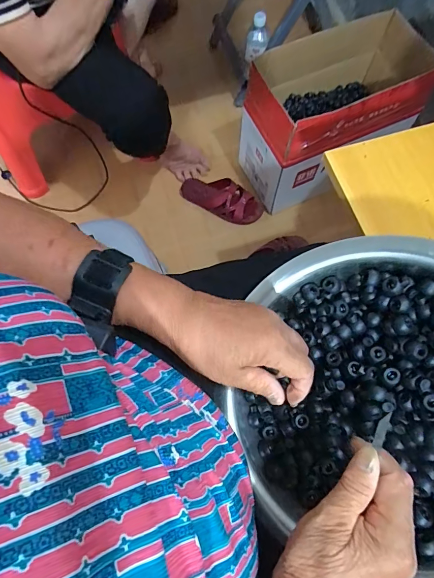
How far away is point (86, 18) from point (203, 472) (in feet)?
2.240

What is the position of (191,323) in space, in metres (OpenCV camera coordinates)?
(-0.021, 0.029, 0.285)

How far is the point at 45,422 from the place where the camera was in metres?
0.157

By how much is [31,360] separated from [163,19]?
1.465 metres

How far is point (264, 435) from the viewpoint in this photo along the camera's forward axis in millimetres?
362

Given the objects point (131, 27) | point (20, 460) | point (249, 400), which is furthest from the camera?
point (131, 27)

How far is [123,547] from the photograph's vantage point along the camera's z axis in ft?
0.524

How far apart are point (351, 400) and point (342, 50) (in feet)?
2.909

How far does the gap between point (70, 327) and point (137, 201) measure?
2.881 ft

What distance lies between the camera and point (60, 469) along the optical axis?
0.153m

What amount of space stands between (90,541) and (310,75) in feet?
3.427

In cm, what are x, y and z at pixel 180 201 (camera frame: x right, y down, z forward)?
(-10.5, -24.8, 103.9)

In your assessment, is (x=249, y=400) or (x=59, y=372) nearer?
(x=59, y=372)

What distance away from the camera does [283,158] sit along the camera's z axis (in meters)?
0.792

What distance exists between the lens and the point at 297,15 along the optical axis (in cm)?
96.0

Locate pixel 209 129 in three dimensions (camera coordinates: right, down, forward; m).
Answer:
(-0.023, -0.473, 1.094)

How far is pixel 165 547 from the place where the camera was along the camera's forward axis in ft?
0.577

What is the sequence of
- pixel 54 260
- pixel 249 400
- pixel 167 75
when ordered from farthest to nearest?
pixel 167 75 → pixel 249 400 → pixel 54 260

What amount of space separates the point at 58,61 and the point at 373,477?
0.698m

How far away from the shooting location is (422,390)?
11.58 inches

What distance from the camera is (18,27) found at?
1.741 feet

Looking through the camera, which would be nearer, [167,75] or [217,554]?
[217,554]

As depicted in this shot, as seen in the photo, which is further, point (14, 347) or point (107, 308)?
point (107, 308)
